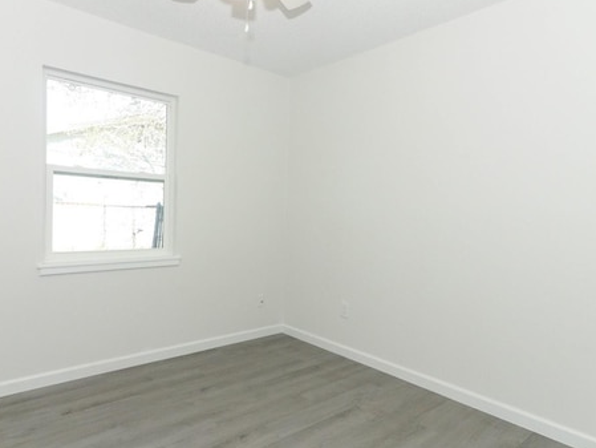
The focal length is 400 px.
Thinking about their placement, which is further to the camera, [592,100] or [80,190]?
[80,190]

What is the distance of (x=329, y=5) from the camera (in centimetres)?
267

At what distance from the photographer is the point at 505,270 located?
104 inches

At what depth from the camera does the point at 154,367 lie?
3.09 meters

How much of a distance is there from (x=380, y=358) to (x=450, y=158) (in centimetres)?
164

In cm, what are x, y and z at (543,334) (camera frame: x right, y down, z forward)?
(143, 65, 250)

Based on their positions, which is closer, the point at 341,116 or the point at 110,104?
the point at 110,104

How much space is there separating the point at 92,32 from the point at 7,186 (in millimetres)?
1235

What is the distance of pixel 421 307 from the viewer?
10.1 ft

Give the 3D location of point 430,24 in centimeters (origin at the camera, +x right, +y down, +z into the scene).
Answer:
(93, -141, 296)

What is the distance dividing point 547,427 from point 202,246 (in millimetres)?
2703

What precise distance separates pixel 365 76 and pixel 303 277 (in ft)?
6.30

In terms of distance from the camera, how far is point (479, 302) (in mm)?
2761

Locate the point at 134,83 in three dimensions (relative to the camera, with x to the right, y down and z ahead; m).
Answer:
(-1.26, -1.08, 3.03)

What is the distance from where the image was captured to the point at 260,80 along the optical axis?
3.89 meters

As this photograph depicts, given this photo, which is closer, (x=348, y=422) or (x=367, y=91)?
(x=348, y=422)

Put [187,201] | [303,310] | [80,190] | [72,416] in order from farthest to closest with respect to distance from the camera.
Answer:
[303,310] > [187,201] > [80,190] > [72,416]

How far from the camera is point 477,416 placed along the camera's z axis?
263 cm

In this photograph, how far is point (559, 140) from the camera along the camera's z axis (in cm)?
243

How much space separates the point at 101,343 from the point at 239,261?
54.4 inches

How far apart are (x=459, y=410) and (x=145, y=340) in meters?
2.34

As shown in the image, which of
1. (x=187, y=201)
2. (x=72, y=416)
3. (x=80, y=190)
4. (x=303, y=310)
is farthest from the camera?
(x=303, y=310)

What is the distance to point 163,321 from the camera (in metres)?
3.28
